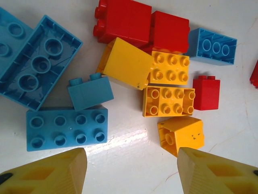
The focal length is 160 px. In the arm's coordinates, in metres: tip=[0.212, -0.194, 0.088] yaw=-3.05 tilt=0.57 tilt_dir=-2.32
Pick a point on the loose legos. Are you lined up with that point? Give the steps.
Loose legos: at (167, 101)
Where the gripper would land: (106, 131)
Gap right in the picture: about 0.067 m
Gap up in the picture: about 0.023 m
Picture right, in the arm's axes = (cos(yaw), sin(yaw)) = (cos(-3.05), sin(-3.05)) = (-0.996, -0.091)
Picture up, in the arm's axes = (-sin(yaw), cos(yaw)) = (0.091, -0.996)
Move = gap right * picture right + gap up * picture up = 0.067 * (-0.996, -0.091) + 0.023 * (0.091, -0.996) = (-0.065, -0.029) m
Goal = tip + move = (0.212, -0.194) + (-0.065, -0.029) = (0.147, -0.223) m
Length of the move = sqrt((-0.065)^2 + (-0.029)^2) = 0.071 m
Lined up (within 0.02 m)? 0.071 >= 0.02, so no
